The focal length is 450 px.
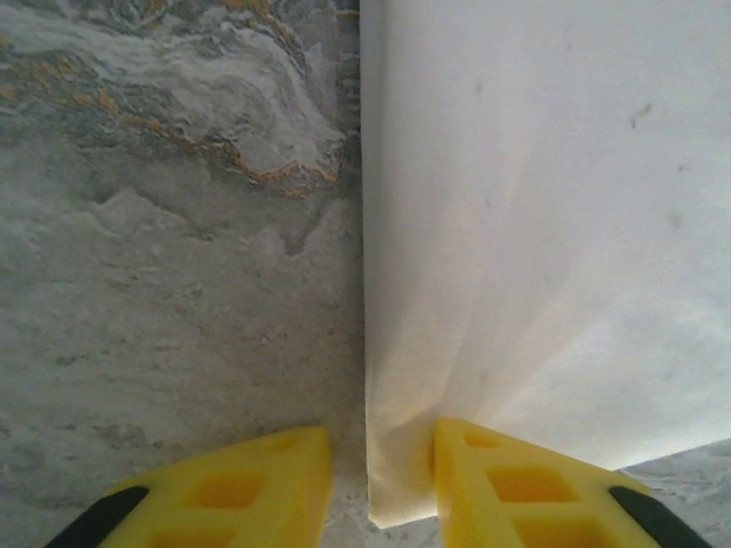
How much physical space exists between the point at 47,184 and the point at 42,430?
0.039m

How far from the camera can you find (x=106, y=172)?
68 millimetres

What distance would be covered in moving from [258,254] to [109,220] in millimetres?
23

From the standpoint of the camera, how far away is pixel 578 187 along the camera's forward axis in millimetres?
99

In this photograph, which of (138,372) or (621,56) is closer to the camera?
(138,372)

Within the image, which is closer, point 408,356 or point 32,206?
point 32,206

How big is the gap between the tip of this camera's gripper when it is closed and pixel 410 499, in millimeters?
16

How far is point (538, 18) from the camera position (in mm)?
88

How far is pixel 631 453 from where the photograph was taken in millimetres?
121

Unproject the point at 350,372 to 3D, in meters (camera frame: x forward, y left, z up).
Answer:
(0.090, 0.004, -0.020)

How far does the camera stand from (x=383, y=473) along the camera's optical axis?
0.306 feet

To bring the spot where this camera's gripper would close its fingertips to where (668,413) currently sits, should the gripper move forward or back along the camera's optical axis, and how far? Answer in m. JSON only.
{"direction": "forward", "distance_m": 0.030}

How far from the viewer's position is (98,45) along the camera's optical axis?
64 millimetres

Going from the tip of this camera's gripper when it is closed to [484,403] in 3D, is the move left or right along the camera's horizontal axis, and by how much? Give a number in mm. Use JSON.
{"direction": "right", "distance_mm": 24}

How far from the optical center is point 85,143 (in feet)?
0.216

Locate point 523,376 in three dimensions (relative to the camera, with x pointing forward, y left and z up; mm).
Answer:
(103, -35, -23)

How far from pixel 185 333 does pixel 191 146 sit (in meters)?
0.031

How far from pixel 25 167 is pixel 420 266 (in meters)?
0.065

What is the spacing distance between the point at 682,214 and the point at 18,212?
13.9 cm

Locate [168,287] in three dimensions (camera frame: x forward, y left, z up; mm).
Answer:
(74, 33, -2)

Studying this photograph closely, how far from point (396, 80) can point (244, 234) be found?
38 mm

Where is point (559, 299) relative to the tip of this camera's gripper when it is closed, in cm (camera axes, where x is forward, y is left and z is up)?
(0.9, -4.1, 2.9)

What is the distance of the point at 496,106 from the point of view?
0.282 feet

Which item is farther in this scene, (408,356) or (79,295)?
(408,356)

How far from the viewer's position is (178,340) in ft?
0.249
